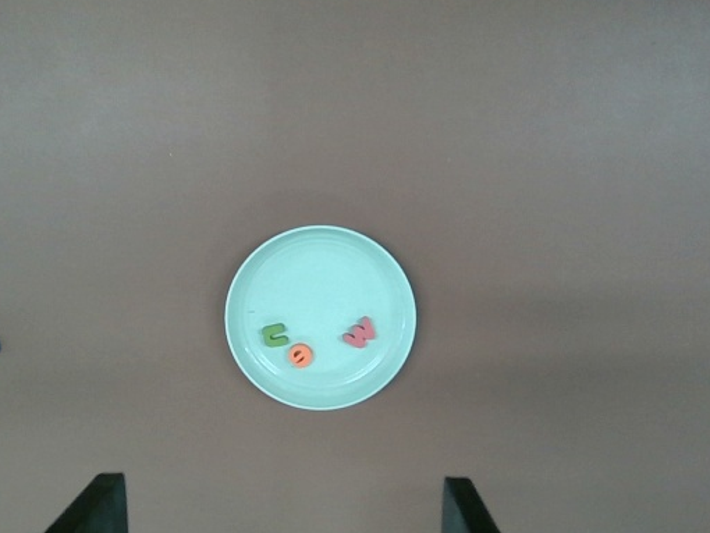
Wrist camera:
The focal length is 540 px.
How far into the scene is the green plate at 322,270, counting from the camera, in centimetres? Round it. 57 centimetres
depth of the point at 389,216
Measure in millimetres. 568 millimetres
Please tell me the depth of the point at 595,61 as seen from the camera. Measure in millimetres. 549 millimetres
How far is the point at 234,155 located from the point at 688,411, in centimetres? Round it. 58 centimetres
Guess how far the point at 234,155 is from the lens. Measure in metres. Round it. 0.55 metres
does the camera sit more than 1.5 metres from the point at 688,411 no
